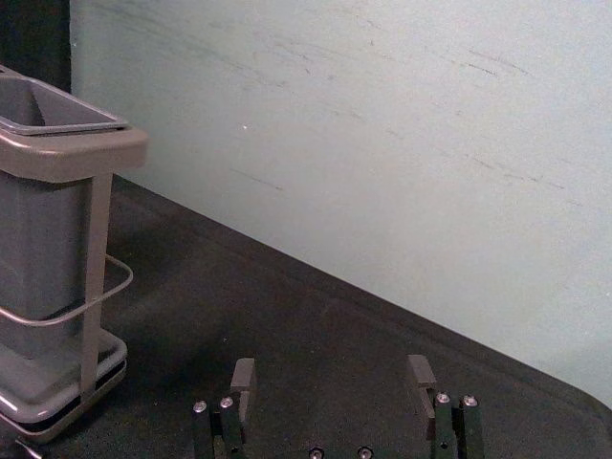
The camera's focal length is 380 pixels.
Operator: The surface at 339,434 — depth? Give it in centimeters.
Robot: ~27 cm
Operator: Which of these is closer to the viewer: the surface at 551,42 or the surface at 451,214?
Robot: The surface at 551,42
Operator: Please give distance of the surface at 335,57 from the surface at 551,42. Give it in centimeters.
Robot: ~32 cm
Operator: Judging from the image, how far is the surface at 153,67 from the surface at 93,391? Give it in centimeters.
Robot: ~70 cm
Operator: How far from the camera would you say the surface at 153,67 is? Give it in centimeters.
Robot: ~74 cm
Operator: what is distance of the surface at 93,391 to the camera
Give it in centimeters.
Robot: ~22 cm
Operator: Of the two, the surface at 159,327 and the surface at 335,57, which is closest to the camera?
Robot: The surface at 159,327
